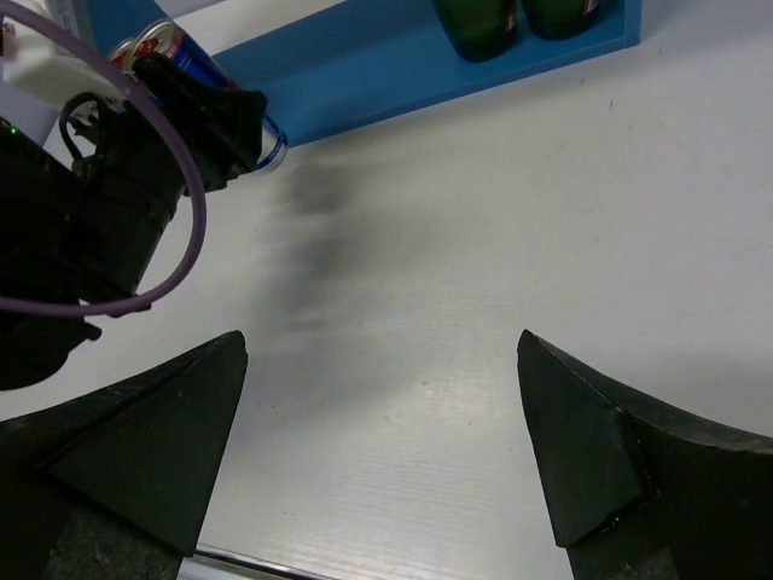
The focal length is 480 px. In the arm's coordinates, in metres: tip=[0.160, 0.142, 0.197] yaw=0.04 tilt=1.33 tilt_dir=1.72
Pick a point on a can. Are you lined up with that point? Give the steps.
Can: at (164, 39)
Going straight down, the gripper lands at: (506, 430)
Error right in the picture ~ -0.185 m
Error up in the picture ~ 0.256 m
Picture right, in the arm's axes = (cos(yaw), sin(yaw)) = (cos(0.04), sin(0.04)) = (0.999, 0.040)
Picture up, in the arm's axes = (-sin(yaw), cos(yaw)) = (-0.040, 0.999)
Move = error right * picture right + error up * picture up = -0.185 * (0.999, 0.040) + 0.256 * (-0.040, 0.999) = (-0.195, 0.248) m
Goal = tip + move = (0.160, 0.142) + (-0.195, 0.248) = (-0.035, 0.390) m
Distance to move = sqrt((-0.195)**2 + 0.248**2) = 0.315 m
Lined up (within 0.02 m)? 0.315 >= 0.02, so no
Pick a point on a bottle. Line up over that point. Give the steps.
Bottle: at (481, 27)
Going straight down, the gripper lands at: (506, 430)
Error right in the picture ~ 0.017 m, after correcting for the viewing angle (in raw pixels, the point is left of the landing spot)
Error up in the picture ~ 0.330 m
Picture right, in the arm's axes = (cos(yaw), sin(yaw)) = (cos(0.04), sin(0.04)) = (0.999, 0.040)
Picture up, in the arm's axes = (-sin(yaw), cos(yaw)) = (-0.040, 0.999)
Move = error right * picture right + error up * picture up = 0.017 * (0.999, 0.040) + 0.330 * (-0.040, 0.999) = (0.004, 0.330) m
Goal = tip + move = (0.160, 0.142) + (0.004, 0.330) = (0.164, 0.472) m
Distance to move = sqrt(0.004**2 + 0.330**2) = 0.330 m
Lined up before the move (within 0.02 m)? 0.330 >= 0.02, so no
